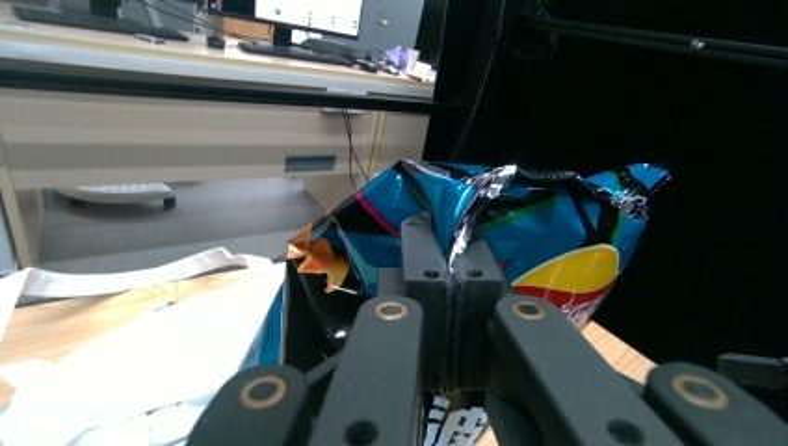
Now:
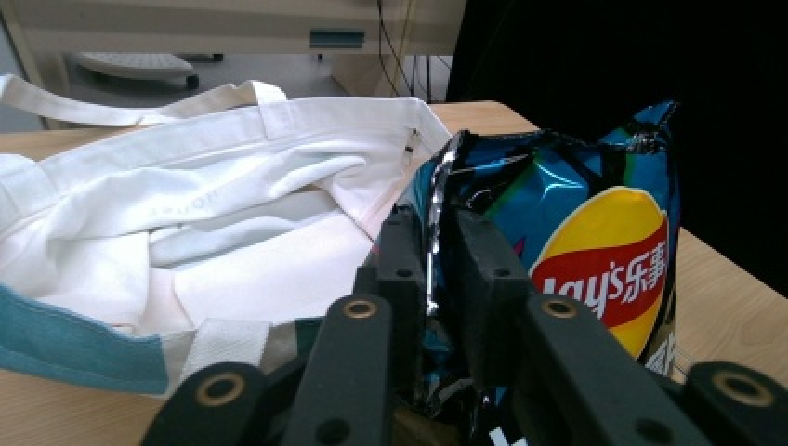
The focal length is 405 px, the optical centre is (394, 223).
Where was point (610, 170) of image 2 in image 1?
moved
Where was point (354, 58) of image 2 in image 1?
[326, 177]
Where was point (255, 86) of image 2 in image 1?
[246, 258]
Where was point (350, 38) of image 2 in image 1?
[322, 161]
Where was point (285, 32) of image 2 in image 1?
[262, 159]
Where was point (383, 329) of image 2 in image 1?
on the gripper
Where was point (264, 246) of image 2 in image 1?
hidden
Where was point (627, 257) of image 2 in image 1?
moved
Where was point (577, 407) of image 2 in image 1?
on the gripper
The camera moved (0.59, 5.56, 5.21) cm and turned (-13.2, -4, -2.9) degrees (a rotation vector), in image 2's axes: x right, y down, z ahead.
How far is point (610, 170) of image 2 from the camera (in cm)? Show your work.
Match in image 1: it moved, so can't triangulate
Depth by eye ≈ 12.7 cm
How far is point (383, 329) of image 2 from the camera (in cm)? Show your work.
Match in image 1: it moves with the camera, so can't triangulate
Depth by eye ≈ 6.7 cm
